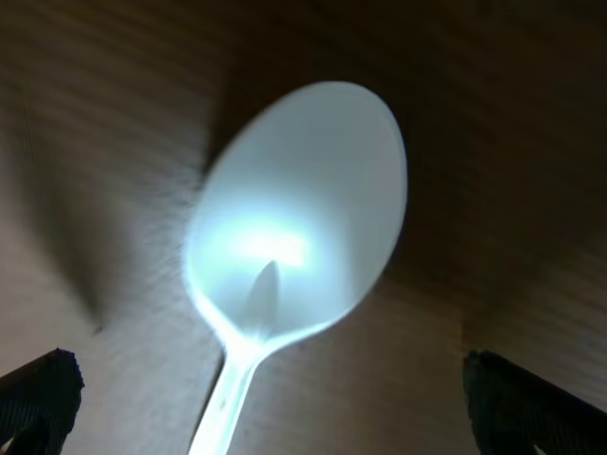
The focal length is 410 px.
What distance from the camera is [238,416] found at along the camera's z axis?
12.1 centimetres

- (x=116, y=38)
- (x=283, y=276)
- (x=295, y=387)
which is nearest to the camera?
(x=116, y=38)

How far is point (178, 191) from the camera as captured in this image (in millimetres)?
80

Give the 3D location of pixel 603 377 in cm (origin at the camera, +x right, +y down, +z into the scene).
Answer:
(8.0, 4.0, 11.6)

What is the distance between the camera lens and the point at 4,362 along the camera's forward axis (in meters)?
0.106

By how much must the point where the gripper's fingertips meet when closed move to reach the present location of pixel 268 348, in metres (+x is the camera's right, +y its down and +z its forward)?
(0.001, -0.004, 0.006)

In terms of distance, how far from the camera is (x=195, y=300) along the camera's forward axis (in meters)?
0.096

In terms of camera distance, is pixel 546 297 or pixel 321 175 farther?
pixel 546 297

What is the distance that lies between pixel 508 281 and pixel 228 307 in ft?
0.209

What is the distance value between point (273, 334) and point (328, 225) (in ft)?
0.105

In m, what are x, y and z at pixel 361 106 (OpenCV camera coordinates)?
(0.010, -0.021, 0.072)

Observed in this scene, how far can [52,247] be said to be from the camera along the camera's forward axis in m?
0.086

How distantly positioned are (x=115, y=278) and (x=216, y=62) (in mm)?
55

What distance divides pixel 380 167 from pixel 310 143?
0.014 m

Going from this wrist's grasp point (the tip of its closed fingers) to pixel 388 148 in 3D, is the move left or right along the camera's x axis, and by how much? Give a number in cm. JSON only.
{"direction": "right", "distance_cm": 2.5}

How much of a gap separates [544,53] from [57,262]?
0.104 meters

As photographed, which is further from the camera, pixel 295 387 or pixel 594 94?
pixel 295 387

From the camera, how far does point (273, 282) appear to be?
89mm

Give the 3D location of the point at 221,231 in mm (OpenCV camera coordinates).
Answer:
(-16, 1, 81)

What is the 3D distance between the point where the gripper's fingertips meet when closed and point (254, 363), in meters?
0.014

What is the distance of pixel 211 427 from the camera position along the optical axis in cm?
12.3

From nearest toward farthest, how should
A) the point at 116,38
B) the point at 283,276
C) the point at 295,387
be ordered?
the point at 116,38
the point at 283,276
the point at 295,387

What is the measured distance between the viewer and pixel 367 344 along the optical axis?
106mm

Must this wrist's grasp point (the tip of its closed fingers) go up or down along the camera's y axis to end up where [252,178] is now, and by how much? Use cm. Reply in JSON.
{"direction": "up", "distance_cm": 4.3}

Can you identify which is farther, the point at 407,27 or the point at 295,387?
the point at 295,387

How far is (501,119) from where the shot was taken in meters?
0.076

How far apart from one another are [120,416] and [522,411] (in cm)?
10.8
